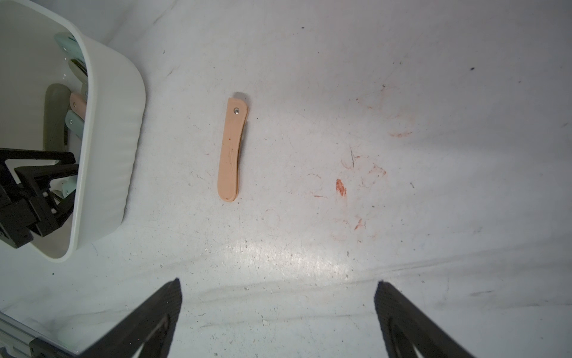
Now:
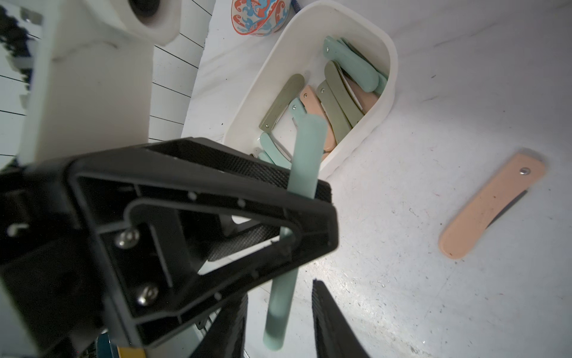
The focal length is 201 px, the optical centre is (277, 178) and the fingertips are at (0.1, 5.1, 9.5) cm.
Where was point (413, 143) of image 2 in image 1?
[176, 116]
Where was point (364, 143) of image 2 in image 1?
[143, 132]
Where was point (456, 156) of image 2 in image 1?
[204, 116]
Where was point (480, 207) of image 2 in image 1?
[226, 151]
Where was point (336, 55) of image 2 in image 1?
[72, 53]
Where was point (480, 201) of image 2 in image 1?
[224, 146]
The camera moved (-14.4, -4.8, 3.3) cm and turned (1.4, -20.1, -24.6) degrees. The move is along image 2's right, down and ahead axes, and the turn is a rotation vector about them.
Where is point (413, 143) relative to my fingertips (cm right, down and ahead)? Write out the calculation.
In image 1: (176, 116)
Lens distortion: small
Corrected for the turn = (176, 116) rotated by (-1.4, 20.1, 24.6) degrees = (282, 107)
Shift in x = 282 − 413 = -131 px
Pixels from centre = 282 − 277 = 5 px
Depth = (focal length × move right − pixels from centre × move ahead) / shift = (201 × (-14.4) − 5 × 3.3) / (-131) = (-2894.4 − 16.5) / (-131) = -2910.9 / (-131) = 22.2 cm
Right of the camera ≈ 15.1 cm
Down from the camera ≈ -3.7 cm
Offset = (right, down, depth) − fingertips = (15.1, -3.7, 22.2) − (0.1, 5.1, 9.5) = (15.0, -8.8, 12.7) cm
Between the fingers? no
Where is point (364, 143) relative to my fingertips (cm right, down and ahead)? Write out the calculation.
In image 1: (143, 132)
Lens distortion: small
Corrected for the turn = (143, 132) rotated by (-1.4, 20.1, 24.6) degrees = (252, 112)
Shift in x = 252 − 364 = -112 px
Pixels from centre = 252 − 277 = -25 px
Depth = (focal length × move right − pixels from centre × move ahead) / shift = (201 × (-14.4) − (-25) × 3.3) / (-112) = (-2894.4 − (-82.5)) / (-112) = -2811.9 / (-112) = 25.1 cm
Right of the camera ≈ 10.9 cm
Down from the camera ≈ -4.2 cm
Offset = (right, down, depth) − fingertips = (10.9, -4.2, 25.1) − (0.1, 5.1, 9.5) = (10.8, -9.3, 15.6) cm
Between the fingers? no
